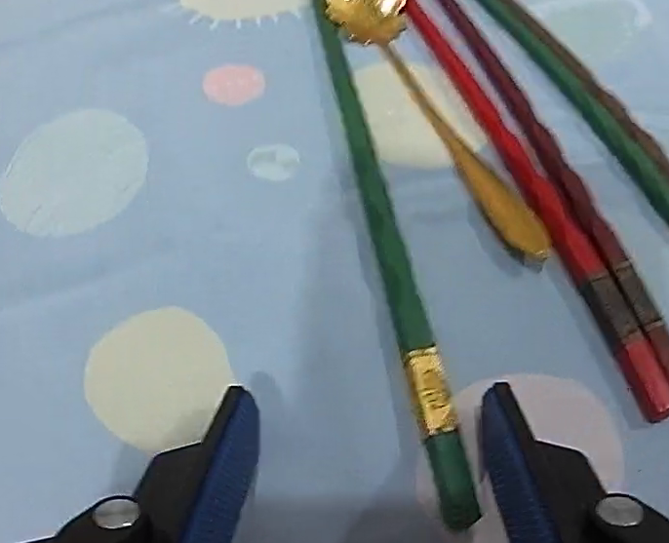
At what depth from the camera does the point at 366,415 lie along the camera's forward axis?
0.423ft

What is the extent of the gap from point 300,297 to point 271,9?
0.114m

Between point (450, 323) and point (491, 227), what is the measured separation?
0.030 metres

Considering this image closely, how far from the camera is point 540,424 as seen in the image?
0.127 metres

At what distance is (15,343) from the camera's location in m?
0.136

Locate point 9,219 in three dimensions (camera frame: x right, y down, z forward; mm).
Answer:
(-93, -14, 154)

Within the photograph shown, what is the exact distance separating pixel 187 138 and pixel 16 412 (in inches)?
3.52

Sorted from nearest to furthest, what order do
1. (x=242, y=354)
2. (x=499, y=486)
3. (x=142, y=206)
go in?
(x=499, y=486) → (x=242, y=354) → (x=142, y=206)

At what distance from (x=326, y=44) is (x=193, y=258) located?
0.086 m

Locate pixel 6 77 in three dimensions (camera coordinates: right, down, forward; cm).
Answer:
(-11.8, -6.7, 18.4)

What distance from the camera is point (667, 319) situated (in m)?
0.138

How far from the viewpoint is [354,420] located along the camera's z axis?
0.421 ft

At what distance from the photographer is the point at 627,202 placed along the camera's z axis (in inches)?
6.17

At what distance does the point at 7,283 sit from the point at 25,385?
0.030 m

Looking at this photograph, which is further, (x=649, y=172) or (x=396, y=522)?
(x=649, y=172)

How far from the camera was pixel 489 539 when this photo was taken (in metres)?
0.114

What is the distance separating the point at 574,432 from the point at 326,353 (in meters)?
0.060

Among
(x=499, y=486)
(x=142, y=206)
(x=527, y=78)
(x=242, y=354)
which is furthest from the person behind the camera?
(x=527, y=78)

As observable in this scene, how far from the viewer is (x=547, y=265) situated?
14.7cm

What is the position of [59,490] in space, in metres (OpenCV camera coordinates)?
(-0.062, 0.050, 0.119)

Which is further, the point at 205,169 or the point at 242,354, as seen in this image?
the point at 205,169

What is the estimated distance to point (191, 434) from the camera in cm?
12.7

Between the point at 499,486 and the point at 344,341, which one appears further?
the point at 344,341
